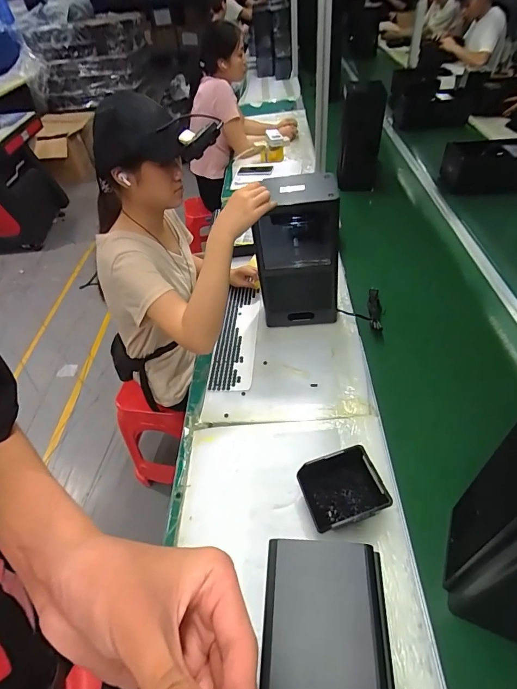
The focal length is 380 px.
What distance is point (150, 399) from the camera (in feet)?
3.94

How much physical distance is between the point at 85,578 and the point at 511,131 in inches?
102.60

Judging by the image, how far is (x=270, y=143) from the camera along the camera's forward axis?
184.1 centimetres

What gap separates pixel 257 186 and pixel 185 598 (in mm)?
726

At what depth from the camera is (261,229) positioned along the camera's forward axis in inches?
35.96

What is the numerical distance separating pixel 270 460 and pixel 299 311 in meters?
0.40

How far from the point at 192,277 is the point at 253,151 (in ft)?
3.70

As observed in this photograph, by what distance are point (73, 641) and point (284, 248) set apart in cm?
91.3

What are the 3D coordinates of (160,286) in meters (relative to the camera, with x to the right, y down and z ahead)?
(-0.212, -0.126, 0.833)

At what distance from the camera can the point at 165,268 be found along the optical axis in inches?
37.97

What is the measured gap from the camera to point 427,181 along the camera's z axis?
1714mm

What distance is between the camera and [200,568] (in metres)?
0.20

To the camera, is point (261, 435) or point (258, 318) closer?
point (261, 435)

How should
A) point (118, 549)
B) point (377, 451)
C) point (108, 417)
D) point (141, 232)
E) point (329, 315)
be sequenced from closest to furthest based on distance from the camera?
point (118, 549) → point (377, 451) → point (141, 232) → point (329, 315) → point (108, 417)

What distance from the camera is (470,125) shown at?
2.10 meters

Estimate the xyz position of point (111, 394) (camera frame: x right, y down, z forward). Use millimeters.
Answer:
(-783, 269, 2048)

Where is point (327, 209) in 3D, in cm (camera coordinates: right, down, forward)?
(14.6, -28.7, 81.3)

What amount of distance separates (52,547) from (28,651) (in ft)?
0.41

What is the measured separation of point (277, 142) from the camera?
184.4 cm

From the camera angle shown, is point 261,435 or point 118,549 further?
point 261,435

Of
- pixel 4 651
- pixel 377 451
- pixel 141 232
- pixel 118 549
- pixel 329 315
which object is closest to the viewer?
pixel 118 549

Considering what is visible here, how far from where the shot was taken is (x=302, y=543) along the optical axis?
0.49 m

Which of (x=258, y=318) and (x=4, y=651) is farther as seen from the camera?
(x=258, y=318)
